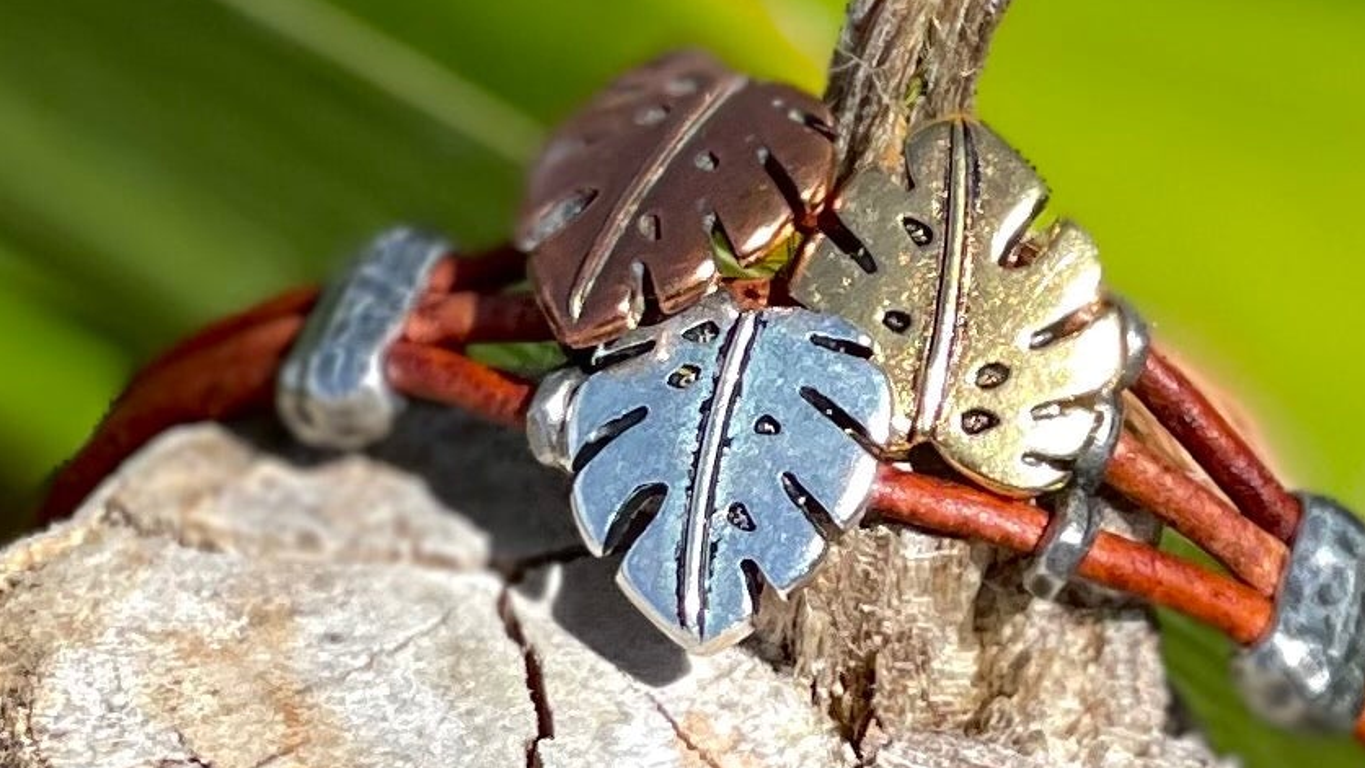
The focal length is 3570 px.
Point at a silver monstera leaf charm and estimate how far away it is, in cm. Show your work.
Position in the image: (720, 457)
Edges: (594, 550), (863, 336)
Size in the image = √((863 − 594)² + (550 − 336)²) = 344 px
True size ≈ 1.4 cm
Depth = focal length × true size ÷ size in the image = 3570 × 1.4 ÷ 344 = 14.5 cm
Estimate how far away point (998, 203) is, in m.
0.151
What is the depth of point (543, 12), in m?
0.196
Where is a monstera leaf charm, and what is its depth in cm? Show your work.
Position in the image: (976, 305)
Edges: (887, 172), (1069, 473)
Size in the image = √((1069 − 887)² + (473 − 172)²) = 352 px
True size ≈ 1.5 cm
Depth = focal length × true size ÷ size in the image = 3570 × 1.5 ÷ 352 = 15.2 cm
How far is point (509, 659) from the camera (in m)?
0.150
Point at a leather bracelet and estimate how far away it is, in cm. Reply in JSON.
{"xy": [917, 428], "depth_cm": 14.9}
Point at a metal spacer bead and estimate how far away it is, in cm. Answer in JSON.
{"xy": [1320, 626], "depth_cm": 15.5}
